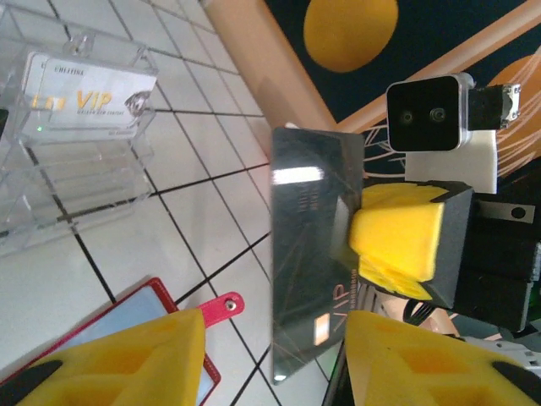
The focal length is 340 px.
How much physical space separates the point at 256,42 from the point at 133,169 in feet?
1.70

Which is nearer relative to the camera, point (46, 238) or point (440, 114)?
point (440, 114)

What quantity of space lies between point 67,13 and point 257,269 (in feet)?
1.15

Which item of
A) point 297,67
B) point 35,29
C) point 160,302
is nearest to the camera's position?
point 160,302

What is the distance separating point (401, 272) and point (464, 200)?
0.05 m

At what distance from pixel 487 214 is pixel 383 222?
0.09m

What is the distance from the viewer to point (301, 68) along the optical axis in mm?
697

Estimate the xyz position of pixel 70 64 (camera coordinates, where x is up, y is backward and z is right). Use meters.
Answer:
(0.080, -0.189, -0.113)

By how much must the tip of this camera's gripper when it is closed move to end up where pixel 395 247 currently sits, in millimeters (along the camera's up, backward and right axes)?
(17, -41, 49)

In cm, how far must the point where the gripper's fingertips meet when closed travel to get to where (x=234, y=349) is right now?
24.9

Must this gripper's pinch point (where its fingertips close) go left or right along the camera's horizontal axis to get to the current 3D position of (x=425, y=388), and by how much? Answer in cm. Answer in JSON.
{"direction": "right", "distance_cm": 2.6}

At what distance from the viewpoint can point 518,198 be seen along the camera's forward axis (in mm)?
173

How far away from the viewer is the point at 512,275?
0.16 metres

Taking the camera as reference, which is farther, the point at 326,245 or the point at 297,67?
the point at 297,67

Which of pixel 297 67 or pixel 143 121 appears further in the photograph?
pixel 297 67

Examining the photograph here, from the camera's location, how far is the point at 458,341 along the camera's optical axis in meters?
0.07

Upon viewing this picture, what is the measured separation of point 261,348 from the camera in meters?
0.35

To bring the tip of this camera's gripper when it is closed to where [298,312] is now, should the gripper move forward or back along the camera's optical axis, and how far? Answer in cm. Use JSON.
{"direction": "forward", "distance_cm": 2.2}

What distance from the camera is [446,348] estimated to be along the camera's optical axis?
7.0cm

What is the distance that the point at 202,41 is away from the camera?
2.008 feet

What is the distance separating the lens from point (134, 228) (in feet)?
0.96

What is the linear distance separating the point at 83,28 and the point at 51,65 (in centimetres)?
22.5

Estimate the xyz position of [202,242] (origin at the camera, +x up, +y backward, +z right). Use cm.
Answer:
(-4.0, -35.5, -7.1)

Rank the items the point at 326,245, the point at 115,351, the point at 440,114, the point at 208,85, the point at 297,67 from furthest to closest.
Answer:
the point at 297,67
the point at 208,85
the point at 440,114
the point at 326,245
the point at 115,351

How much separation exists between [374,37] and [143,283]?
24.06 inches

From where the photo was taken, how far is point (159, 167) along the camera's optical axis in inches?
14.00

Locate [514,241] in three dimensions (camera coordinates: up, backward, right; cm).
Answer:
(-1.8, -16.5, 12.2)
